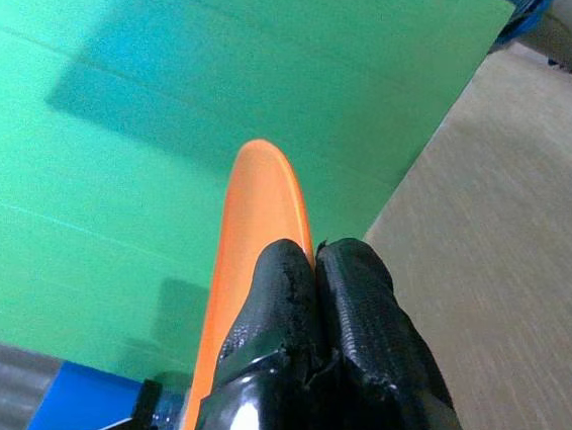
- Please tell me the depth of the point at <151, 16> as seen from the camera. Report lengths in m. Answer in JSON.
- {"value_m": 0.33}
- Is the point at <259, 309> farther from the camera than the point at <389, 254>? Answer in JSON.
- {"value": false}
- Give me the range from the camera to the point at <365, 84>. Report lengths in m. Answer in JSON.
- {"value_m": 0.35}
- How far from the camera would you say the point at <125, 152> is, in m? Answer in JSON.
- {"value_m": 0.41}
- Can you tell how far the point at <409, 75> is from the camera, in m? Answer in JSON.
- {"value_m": 0.34}
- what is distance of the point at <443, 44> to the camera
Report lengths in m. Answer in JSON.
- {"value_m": 0.32}
